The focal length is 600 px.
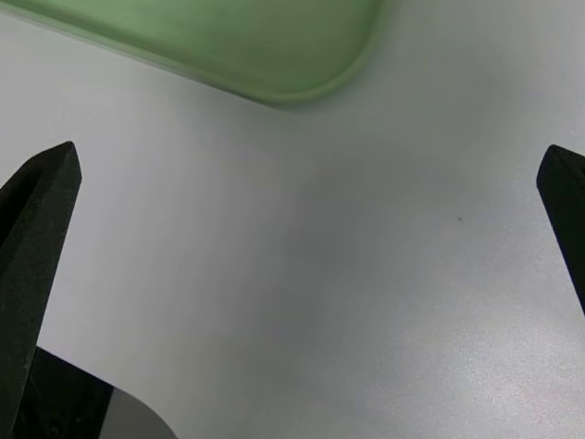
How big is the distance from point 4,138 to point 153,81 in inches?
3.09

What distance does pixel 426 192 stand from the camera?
0.718 ft

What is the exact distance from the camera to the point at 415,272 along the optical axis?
0.224 metres

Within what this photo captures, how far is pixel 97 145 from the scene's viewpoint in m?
0.249

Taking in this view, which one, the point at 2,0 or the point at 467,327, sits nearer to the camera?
the point at 467,327

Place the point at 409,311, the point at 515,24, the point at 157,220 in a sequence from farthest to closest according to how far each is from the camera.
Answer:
the point at 157,220
the point at 409,311
the point at 515,24

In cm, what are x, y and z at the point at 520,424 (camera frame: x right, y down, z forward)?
(8.1, 7.3, 22.3)

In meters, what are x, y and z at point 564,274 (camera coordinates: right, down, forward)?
(0.092, 0.019, 0.212)

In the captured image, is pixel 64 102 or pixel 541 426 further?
pixel 64 102

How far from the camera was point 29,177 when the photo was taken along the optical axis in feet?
0.338

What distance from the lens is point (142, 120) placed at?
0.242 meters

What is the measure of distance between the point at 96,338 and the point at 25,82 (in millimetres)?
117

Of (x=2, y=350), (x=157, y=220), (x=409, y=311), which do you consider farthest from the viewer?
(x=157, y=220)

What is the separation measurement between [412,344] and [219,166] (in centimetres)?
10.0

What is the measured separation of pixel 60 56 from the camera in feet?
0.808

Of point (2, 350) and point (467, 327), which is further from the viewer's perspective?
point (467, 327)

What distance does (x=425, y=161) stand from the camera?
0.217 metres

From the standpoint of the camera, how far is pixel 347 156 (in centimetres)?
22.4

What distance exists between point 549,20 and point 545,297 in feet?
0.308

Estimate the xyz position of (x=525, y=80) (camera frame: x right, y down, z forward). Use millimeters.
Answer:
(78, -47, 205)

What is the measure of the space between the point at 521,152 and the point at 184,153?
4.93 inches

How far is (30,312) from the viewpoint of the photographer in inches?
3.69

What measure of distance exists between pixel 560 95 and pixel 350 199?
0.259 ft
